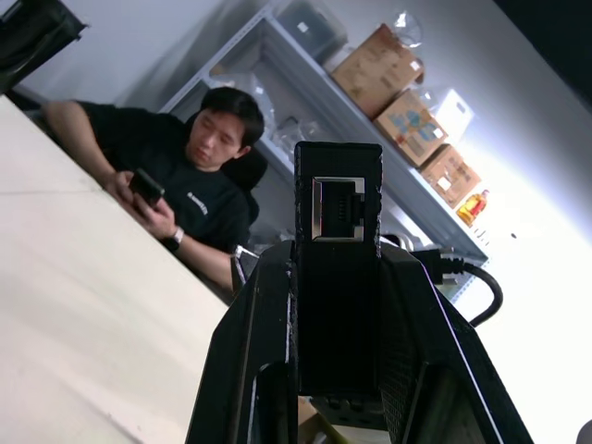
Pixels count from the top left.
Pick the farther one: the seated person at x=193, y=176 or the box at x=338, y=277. Looks like the seated person.
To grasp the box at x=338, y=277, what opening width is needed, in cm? 1.9 centimetres wide.
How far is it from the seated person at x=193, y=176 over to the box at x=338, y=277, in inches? Close to 42.6 inches.
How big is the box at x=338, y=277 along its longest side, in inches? That's around 2.3 inches.
